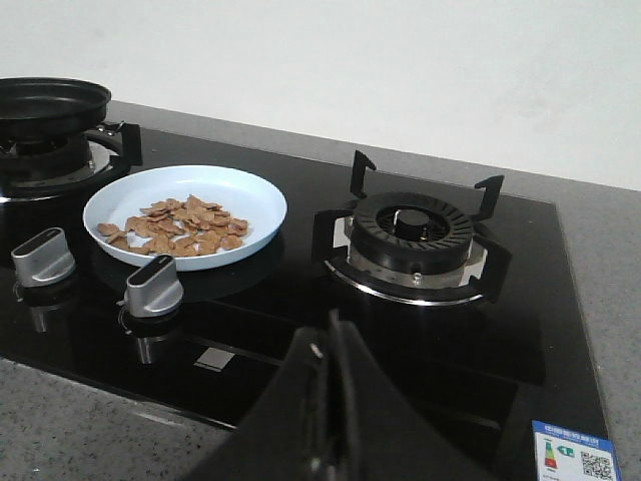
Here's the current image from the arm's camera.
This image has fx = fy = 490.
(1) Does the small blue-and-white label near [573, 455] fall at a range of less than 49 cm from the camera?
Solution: Yes.
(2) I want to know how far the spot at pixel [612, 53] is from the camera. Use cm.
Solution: Roughly 59.4 cm.
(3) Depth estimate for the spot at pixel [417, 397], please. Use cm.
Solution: Roughly 31.6 cm.
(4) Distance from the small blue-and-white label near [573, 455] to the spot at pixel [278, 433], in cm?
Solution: Roughly 28.3 cm.
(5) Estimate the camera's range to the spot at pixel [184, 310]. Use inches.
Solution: Roughly 14.6 in.
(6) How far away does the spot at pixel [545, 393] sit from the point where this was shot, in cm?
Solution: Roughly 32.7 cm.
